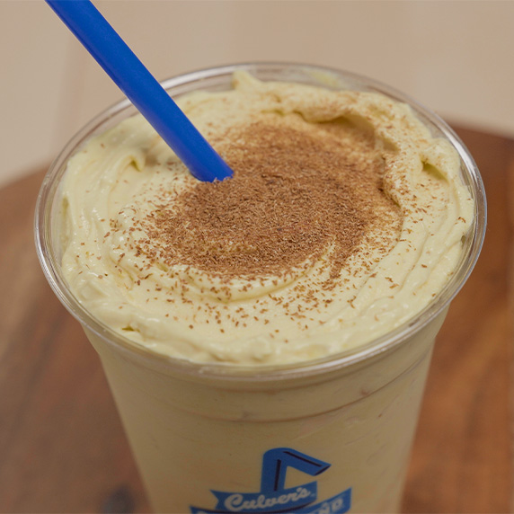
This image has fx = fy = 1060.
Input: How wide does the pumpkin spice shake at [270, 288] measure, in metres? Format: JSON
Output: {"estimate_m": 0.100}
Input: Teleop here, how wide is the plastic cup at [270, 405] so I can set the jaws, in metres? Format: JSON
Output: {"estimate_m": 0.103}
